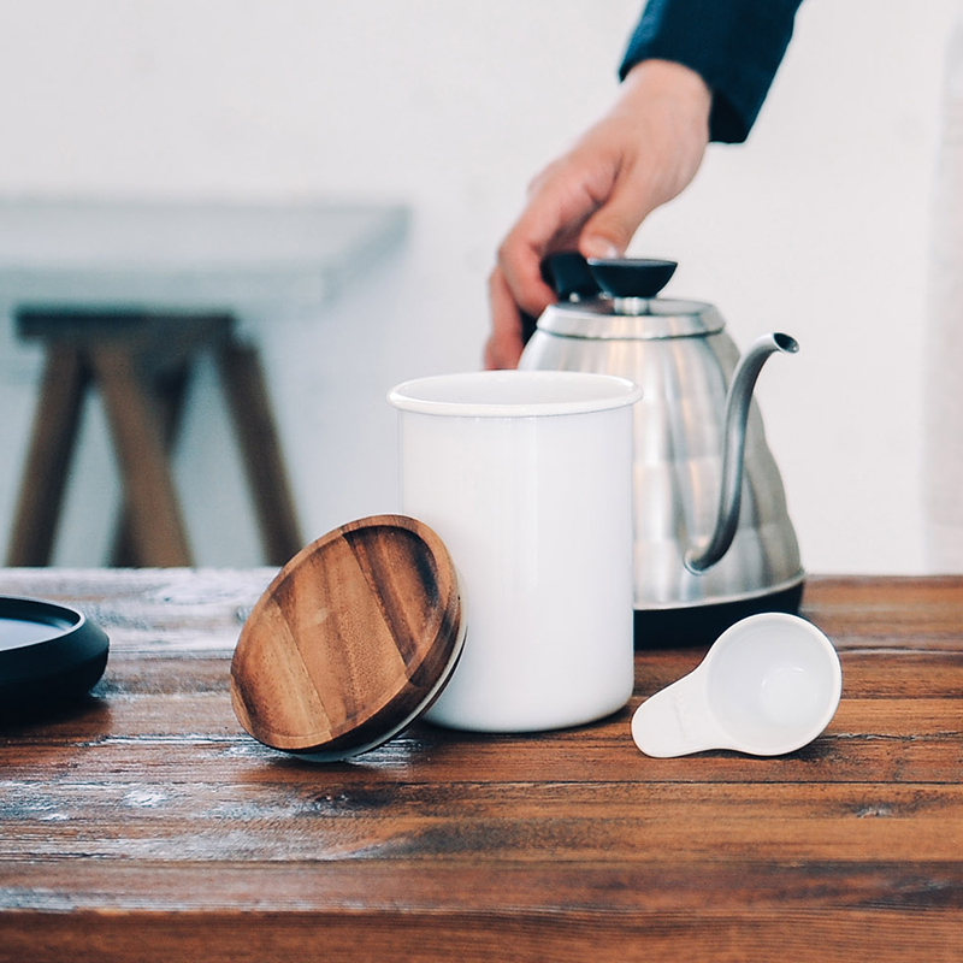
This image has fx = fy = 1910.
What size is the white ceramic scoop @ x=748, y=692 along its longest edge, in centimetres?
It measures roughly 9.4 cm.
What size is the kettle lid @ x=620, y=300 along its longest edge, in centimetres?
It measures roughly 9.1 cm.
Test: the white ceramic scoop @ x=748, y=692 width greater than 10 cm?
no
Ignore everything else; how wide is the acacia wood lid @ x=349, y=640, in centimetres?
Somewhere near 11.4 cm.
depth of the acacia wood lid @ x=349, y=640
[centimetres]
Roughly 81.5 cm.
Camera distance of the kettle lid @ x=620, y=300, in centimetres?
I'd estimate 95.0 cm.
